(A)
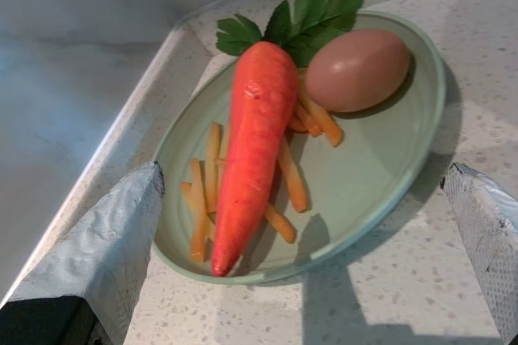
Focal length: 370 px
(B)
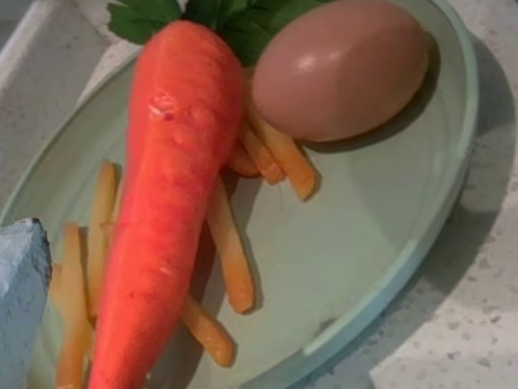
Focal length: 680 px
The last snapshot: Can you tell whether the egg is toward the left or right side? right
